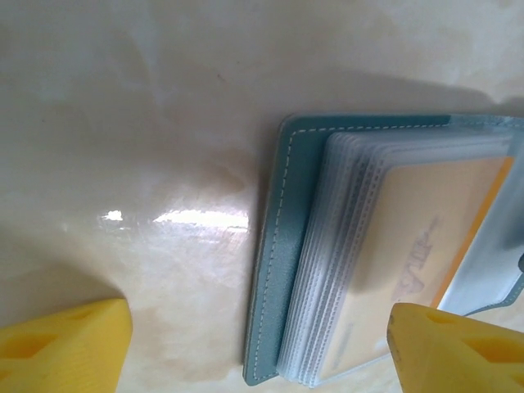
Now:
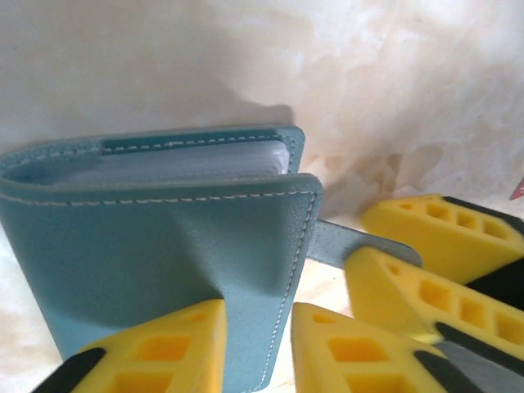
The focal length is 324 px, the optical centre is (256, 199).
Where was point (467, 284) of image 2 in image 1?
out of view
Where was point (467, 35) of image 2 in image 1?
out of view
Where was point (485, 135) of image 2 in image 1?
out of view
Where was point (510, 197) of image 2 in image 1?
out of view
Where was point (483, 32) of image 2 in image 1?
out of view
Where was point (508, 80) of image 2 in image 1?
out of view
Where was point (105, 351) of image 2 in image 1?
on the gripper
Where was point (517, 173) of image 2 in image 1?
out of view
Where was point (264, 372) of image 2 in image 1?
out of view
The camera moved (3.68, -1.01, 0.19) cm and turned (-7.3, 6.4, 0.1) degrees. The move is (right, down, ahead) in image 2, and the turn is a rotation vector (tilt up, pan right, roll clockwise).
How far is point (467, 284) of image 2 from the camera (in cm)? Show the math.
In image 1: out of view, so can't triangulate
Depth ~ 14.5 cm
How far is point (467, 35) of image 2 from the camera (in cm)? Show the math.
In image 1: out of view, so can't triangulate
Depth ~ 11.8 cm
